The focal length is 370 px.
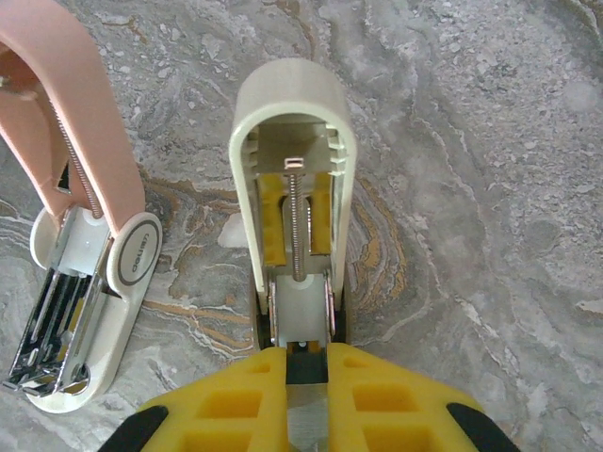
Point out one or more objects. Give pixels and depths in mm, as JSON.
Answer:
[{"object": "cream stapler", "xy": [292, 104], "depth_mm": 65}, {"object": "pink stapler", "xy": [89, 151], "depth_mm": 83}]

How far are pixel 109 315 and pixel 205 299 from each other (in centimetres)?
2.9

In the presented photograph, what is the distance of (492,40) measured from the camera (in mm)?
137

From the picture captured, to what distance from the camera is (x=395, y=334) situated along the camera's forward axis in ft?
0.39

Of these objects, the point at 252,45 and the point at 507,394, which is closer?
the point at 507,394

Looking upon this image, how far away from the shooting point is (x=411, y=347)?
0.12 meters

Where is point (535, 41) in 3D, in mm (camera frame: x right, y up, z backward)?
(87, 69, -136)

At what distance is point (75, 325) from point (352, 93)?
11.8 centimetres

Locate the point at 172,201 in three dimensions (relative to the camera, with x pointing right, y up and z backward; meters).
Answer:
(-0.046, 0.009, -0.130)

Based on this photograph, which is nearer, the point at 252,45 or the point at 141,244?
the point at 141,244

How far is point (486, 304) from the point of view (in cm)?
11.9

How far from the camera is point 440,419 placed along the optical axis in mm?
59

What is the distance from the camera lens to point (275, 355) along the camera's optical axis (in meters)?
0.09

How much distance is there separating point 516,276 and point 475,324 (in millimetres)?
21

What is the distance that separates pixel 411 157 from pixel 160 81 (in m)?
0.10

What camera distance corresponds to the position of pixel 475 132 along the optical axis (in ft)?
0.43

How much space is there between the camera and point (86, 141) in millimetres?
81
